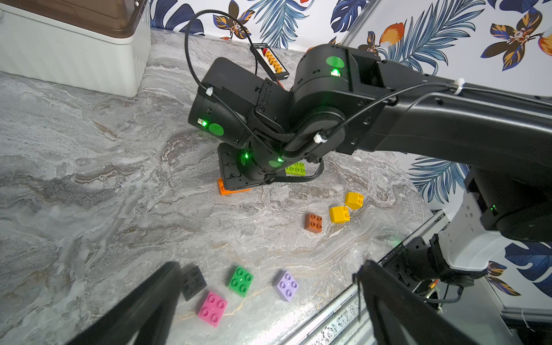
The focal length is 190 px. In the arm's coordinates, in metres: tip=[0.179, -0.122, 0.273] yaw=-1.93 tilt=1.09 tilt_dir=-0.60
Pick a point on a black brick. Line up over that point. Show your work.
Black brick: at (193, 282)
Spot straight below the gripper: (204, 287)
Offset right in the picture ≈ -0.016 m
Offset up in the picture ≈ 0.006 m
Picture right, in the arm's axes = (cos(yaw), sin(yaw)) = (cos(-1.93), sin(-1.93)) = (-0.352, -0.936)
Picture up, in the arm's axes = (-sin(yaw), cos(yaw)) = (0.936, -0.352)
Move = offset right · picture right + offset up · picture up = -0.016 · (-0.352, -0.936) + 0.006 · (0.936, -0.352) = (0.011, 0.013) m
Goal = tip + move = (0.179, -0.122) + (0.011, 0.013) = (0.190, -0.109) m
Length of the move = √(0.011² + 0.013²) = 0.017 m
Lined up before the move (within 0.02 m)? 0.017 < 0.02, so yes
